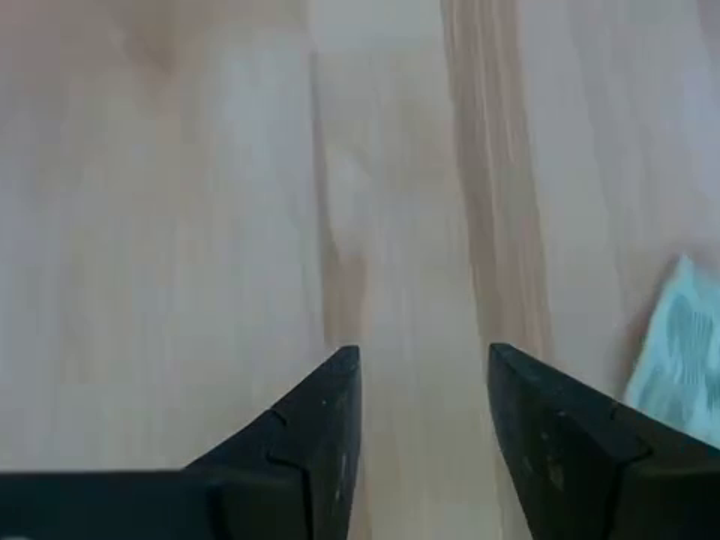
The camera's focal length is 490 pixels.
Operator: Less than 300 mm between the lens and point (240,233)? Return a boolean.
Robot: true
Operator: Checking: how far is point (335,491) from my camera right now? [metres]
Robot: about 0.075 m
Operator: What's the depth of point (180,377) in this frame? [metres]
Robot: about 0.148 m
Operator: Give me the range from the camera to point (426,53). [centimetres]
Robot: about 17.3 cm
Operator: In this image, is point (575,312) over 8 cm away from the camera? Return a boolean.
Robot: true
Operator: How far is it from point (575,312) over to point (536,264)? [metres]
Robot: about 0.019 m
